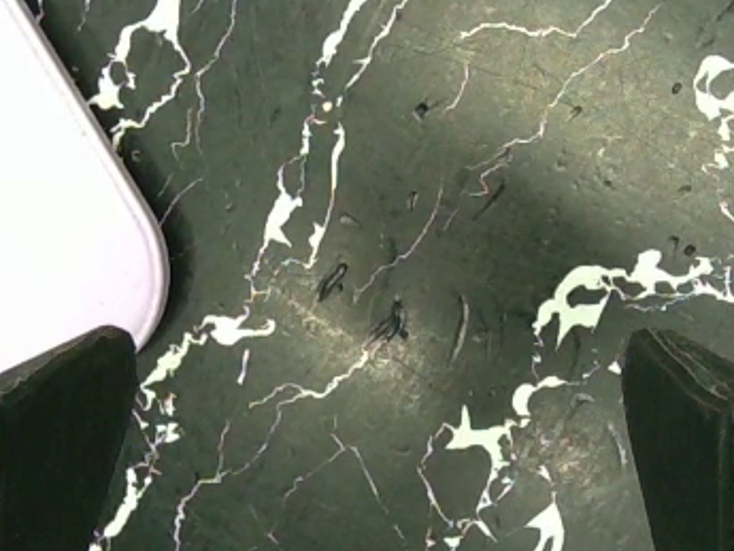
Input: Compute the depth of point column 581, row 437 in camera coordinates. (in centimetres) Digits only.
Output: 24.8
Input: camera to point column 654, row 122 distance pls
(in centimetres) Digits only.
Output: 23.0
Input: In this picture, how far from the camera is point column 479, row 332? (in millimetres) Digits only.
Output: 249
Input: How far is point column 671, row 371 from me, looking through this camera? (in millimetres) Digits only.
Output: 122
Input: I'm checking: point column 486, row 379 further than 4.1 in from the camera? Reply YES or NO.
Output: YES
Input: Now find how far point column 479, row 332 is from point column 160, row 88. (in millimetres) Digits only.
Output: 121
